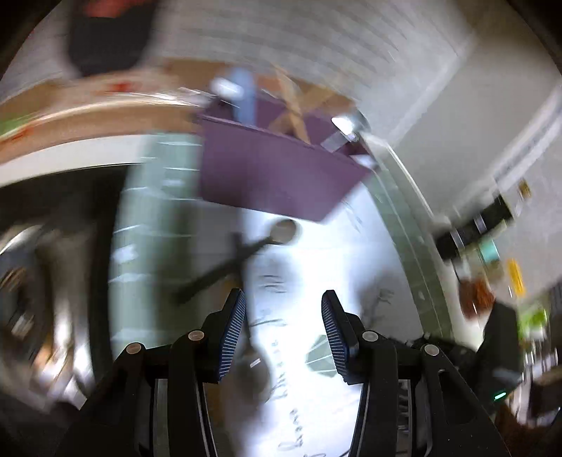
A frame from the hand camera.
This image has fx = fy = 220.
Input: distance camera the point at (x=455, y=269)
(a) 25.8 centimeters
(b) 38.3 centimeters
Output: b
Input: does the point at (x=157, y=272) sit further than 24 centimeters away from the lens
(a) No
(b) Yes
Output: a
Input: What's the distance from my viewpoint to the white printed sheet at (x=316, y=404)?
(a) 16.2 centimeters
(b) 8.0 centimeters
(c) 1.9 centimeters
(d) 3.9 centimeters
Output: a
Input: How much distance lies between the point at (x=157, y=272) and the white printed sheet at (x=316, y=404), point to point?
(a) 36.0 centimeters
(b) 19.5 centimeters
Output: b
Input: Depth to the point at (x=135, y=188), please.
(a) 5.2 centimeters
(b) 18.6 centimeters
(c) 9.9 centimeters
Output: b
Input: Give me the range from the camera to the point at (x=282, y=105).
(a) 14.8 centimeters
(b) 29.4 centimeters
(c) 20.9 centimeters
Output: c
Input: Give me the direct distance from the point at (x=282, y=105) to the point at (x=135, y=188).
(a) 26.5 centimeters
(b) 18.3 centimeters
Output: b
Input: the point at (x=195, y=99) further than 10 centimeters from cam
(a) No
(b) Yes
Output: b
